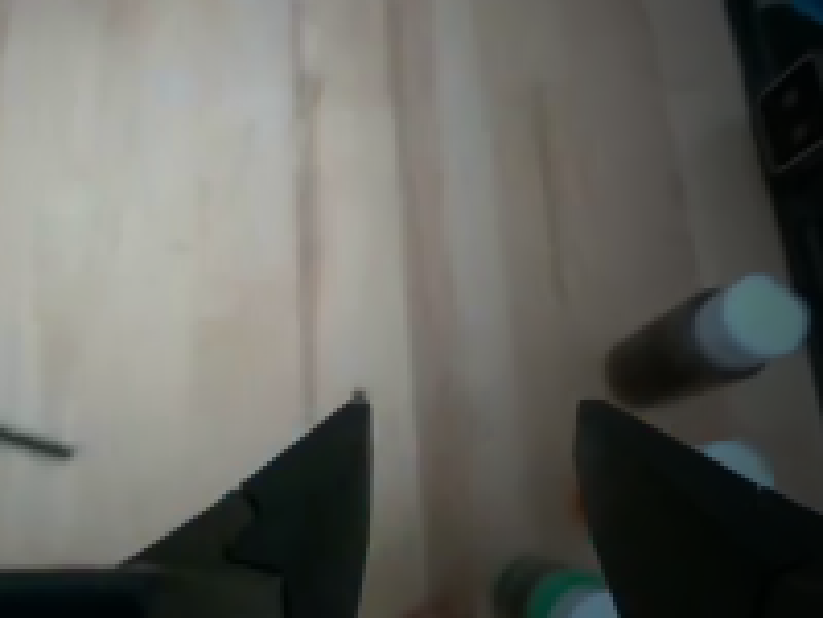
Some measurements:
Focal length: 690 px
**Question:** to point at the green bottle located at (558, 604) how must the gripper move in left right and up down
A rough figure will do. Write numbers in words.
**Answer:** Right one inch, then down four inches.

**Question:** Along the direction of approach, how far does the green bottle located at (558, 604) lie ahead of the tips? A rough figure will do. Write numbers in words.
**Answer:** Two inches.

